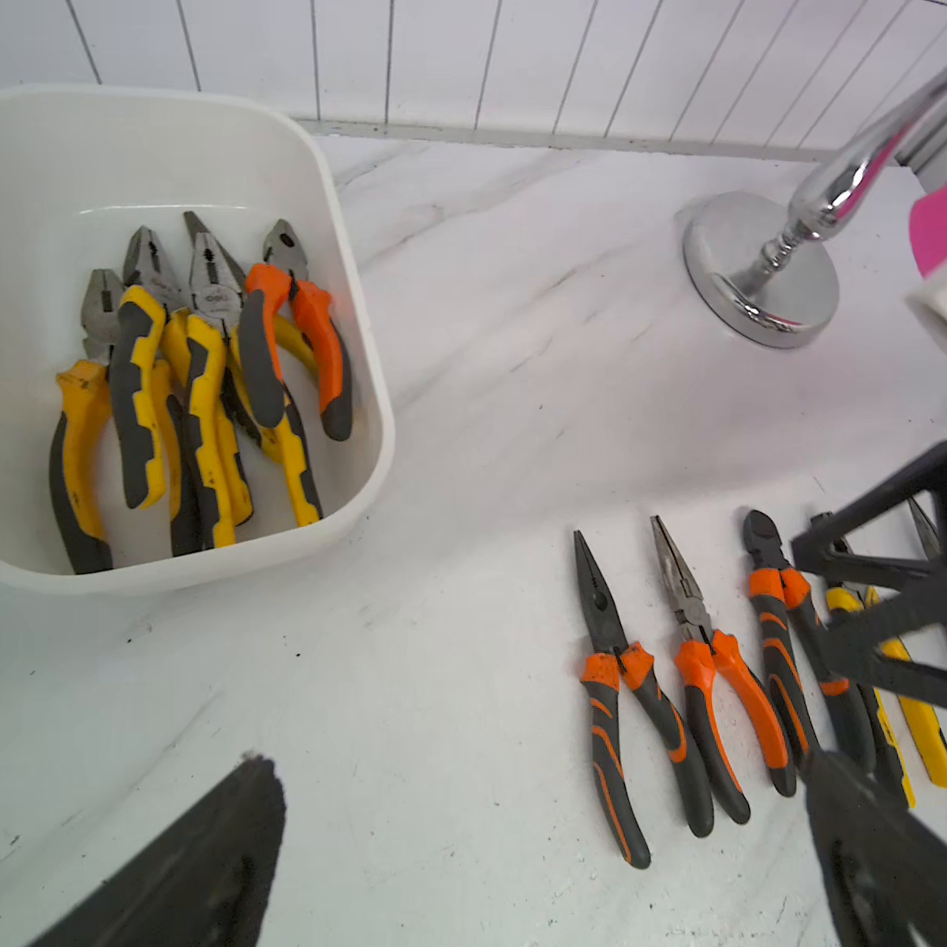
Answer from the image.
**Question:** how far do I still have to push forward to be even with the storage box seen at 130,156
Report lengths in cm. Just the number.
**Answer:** 28.1

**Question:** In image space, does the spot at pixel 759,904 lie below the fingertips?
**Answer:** yes

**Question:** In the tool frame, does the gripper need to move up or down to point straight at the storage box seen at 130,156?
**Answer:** up

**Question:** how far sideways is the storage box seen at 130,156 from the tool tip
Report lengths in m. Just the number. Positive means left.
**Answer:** 0.224

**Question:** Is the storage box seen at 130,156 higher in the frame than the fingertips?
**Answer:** yes

